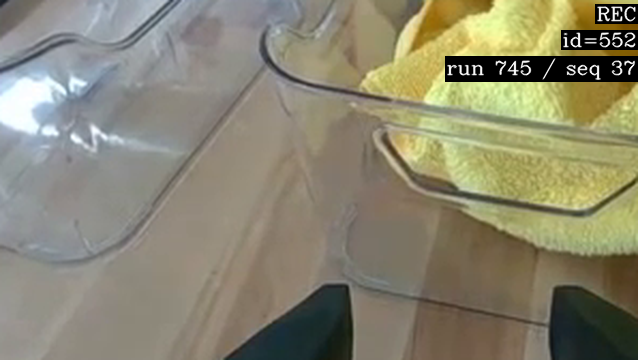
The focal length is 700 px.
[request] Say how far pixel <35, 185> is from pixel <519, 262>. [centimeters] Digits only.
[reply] 22.8
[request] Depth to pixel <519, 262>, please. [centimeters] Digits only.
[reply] 27.3
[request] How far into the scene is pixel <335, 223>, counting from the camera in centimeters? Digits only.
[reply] 30.1
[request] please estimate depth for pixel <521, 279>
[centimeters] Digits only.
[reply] 26.7
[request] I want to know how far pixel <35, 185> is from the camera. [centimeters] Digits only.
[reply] 34.4
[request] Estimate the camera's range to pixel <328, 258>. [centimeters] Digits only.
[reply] 28.9
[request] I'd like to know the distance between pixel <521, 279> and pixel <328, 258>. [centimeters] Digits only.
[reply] 7.9
